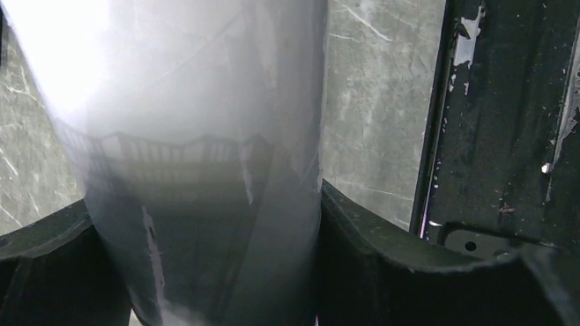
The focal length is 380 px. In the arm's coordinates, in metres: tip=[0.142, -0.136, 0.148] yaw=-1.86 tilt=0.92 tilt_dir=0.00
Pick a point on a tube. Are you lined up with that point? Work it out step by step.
Tube: pixel (165, 10)
Going straight down, the gripper lands at: (303, 151)
Offset right in the picture ≈ 0.027 m (measured parallel to the ground, though from here the point appears left of the landing spot)
Offset up in the picture ≈ 0.037 m
Picture right, in the arm's axes = (cos(yaw), sin(yaw)) = (cos(-1.86), sin(-1.86)) = (-0.285, -0.958)
Picture up, in the arm's axes = (-sin(yaw), cos(yaw)) = (0.958, -0.285)
Move = offset right * picture right + offset up * picture up = 0.027 * (-0.285, -0.958) + 0.037 * (0.958, -0.285) = (0.028, -0.036) m
Goal = tip + move = (0.142, -0.136) + (0.028, -0.036) = (0.170, -0.172) m
Distance to move = sqrt(0.028^2 + (-0.036)^2) = 0.046 m
Lined up (within 0.02 m)? 0.046 >= 0.02, so no
